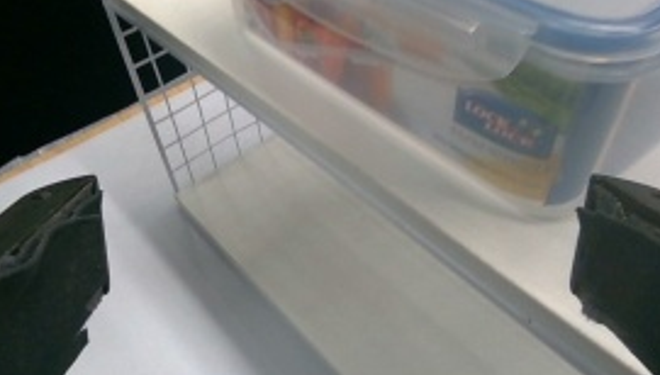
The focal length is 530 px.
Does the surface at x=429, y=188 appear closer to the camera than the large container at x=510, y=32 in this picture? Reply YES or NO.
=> NO
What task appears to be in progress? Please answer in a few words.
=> Possibly approaching a two-level shelf.
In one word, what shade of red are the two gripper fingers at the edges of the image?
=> Black
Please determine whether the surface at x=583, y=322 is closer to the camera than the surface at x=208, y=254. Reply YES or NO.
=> YES
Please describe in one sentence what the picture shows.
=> The picture shows a clear plastic food container with a blue-edged lid on the upper level of a pale two-level shelf with a wire grid side, seen between two dark gripper fingers.
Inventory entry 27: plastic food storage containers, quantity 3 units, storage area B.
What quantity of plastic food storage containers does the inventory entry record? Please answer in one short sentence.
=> The entry records a quantity of 3 units.
